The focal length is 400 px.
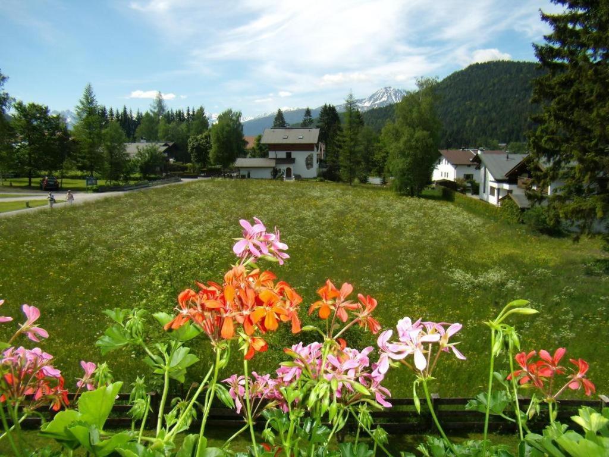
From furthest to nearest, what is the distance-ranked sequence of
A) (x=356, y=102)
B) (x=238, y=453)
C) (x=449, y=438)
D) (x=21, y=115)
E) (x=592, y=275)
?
(x=356, y=102) > (x=21, y=115) > (x=592, y=275) > (x=449, y=438) > (x=238, y=453)

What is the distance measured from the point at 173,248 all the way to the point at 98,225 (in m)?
18.3

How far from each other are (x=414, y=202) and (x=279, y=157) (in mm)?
35336

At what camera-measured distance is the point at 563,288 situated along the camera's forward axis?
54.7 feet

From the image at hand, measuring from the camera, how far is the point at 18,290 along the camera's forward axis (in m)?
14.5

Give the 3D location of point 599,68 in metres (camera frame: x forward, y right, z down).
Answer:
(17.98, 13.27, -7.19)

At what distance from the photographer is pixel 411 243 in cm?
2391

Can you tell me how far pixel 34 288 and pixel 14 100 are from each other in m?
36.8

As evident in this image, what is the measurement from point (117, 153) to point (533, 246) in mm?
45732

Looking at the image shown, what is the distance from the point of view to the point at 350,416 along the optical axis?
21.7 feet

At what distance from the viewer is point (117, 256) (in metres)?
19.4

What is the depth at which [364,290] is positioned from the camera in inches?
650

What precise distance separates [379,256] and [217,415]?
1451 cm

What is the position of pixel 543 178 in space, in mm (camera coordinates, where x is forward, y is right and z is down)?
(22688, 13564, -2821)

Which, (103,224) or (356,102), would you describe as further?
(356,102)

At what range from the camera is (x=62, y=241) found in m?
21.1

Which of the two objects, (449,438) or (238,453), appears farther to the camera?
(449,438)

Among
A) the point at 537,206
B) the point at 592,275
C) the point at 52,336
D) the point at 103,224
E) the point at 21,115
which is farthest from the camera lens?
the point at 21,115

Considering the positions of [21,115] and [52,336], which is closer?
[52,336]

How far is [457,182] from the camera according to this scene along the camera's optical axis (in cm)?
6869

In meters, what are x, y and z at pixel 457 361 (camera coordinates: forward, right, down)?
(10.75, 4.12, 3.58)

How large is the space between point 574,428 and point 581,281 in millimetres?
13240

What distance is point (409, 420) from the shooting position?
320 inches
